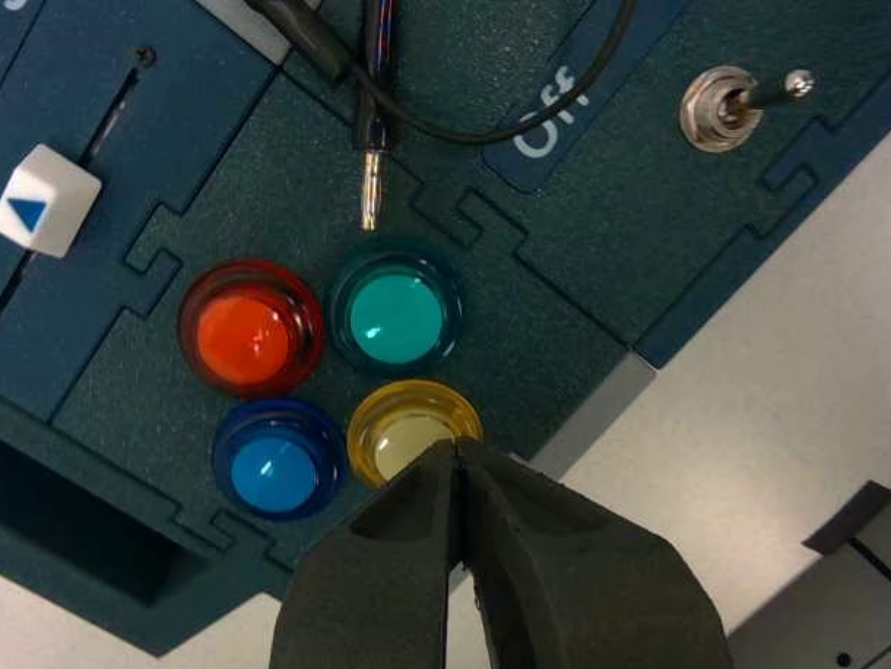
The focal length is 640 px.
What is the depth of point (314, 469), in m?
0.151
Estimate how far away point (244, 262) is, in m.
0.141
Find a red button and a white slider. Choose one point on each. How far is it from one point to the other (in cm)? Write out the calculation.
Red button: pixel (250, 329), depth ≈ 13.8 cm
White slider: pixel (46, 199), depth ≈ 12.2 cm
Difference across the image ≈ 4.3 cm
Depth difference = 13.8 - 12.2 = 1.6 cm
Straight-line distance = sqrt(difference across the image^2 + depth difference^2) = sqrt(4.3^2 + 1.6^2) = 4.6 cm
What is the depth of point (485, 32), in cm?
12.6
